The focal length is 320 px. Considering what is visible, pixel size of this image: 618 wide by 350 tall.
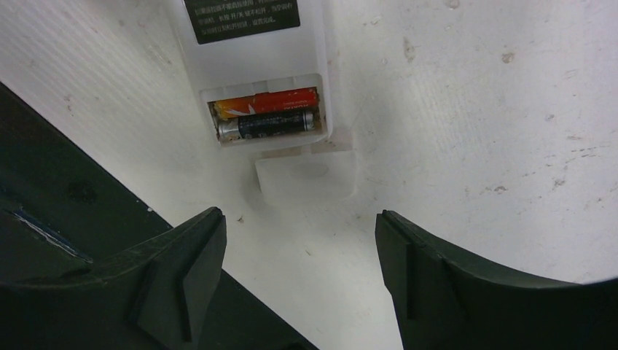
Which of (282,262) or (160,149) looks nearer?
(160,149)

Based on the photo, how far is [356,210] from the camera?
0.607ft

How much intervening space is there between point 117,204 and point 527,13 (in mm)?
217

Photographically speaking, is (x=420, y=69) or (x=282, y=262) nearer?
(x=420, y=69)

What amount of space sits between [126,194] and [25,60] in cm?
7.4

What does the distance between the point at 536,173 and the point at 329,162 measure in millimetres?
117

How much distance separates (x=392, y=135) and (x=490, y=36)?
0.191 feet

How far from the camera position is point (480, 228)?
0.652ft

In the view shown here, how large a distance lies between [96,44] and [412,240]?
142mm

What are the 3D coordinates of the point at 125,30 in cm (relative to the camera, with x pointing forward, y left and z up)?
(12.4, 7.2, 5.7)

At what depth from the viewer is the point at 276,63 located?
11.6 cm

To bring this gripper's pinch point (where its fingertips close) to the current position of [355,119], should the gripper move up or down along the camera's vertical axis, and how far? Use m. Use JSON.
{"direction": "up", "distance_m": 0.044}

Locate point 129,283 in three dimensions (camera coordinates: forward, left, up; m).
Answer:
(0.068, 0.038, -0.024)

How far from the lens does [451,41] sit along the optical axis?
0.132m

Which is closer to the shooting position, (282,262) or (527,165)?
(527,165)

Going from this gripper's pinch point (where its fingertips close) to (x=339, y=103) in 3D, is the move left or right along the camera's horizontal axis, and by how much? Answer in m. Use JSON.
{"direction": "right", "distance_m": 0.018}

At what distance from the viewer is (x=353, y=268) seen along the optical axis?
8.51 inches

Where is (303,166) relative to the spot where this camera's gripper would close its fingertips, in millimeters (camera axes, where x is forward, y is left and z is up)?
(16, -1, 22)

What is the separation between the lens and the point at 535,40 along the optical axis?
0.436 feet

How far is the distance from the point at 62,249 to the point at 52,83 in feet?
0.354

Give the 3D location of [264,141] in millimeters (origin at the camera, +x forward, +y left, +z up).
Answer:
(140, 19, 14)

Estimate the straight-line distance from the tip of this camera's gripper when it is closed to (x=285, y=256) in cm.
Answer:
6.7

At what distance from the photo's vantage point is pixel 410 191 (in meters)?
0.179

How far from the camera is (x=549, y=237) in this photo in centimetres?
20.7

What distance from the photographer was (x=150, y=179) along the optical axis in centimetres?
16.6
